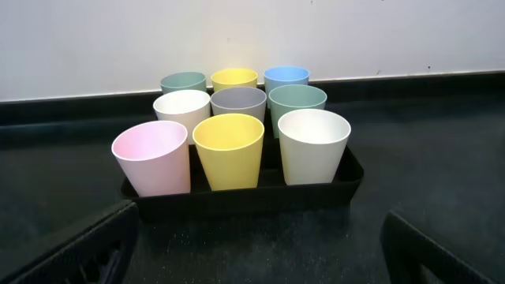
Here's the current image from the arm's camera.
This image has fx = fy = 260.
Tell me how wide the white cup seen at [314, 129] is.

2.5 inches.

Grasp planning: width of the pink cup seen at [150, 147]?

2.6 inches.

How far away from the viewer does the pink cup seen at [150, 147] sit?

11.3 inches.

